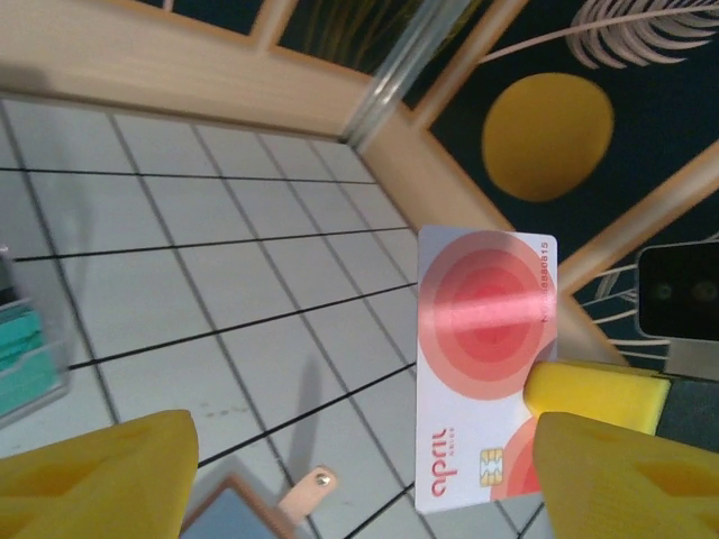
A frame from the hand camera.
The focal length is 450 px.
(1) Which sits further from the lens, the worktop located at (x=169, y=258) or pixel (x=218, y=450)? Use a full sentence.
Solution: Comparing pixel (x=218, y=450) with the worktop located at (x=169, y=258), the object at greater depth is the worktop located at (x=169, y=258).
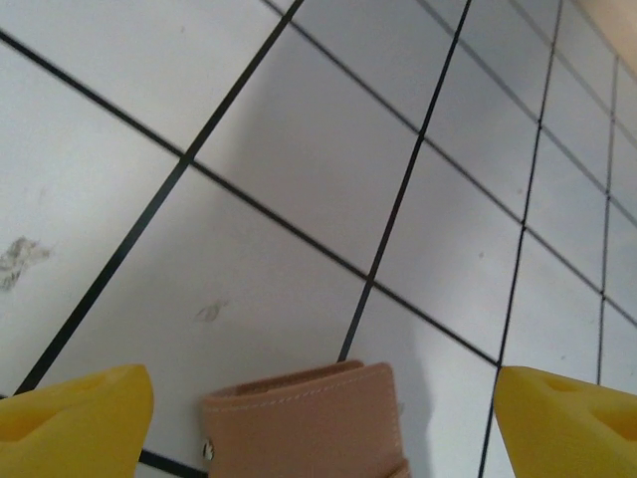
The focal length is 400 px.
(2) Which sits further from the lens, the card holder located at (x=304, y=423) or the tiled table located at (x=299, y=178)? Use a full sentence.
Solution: Comparing the tiled table located at (x=299, y=178) with the card holder located at (x=304, y=423), the object at greater depth is the tiled table.
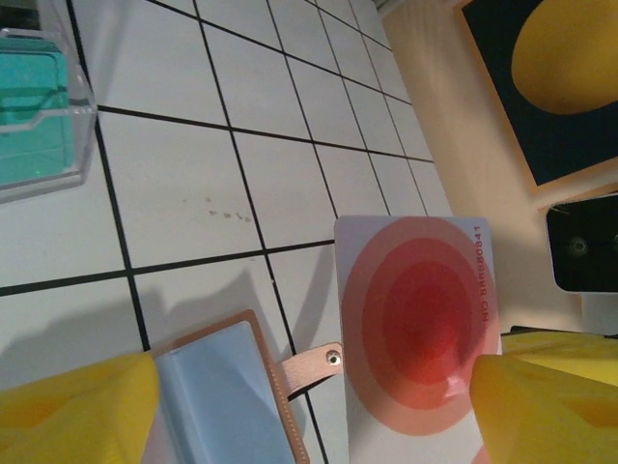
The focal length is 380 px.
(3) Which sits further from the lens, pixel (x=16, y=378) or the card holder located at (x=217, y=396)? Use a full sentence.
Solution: Comparing the card holder located at (x=217, y=396) with pixel (x=16, y=378), the object at greater depth is the card holder located at (x=217, y=396).
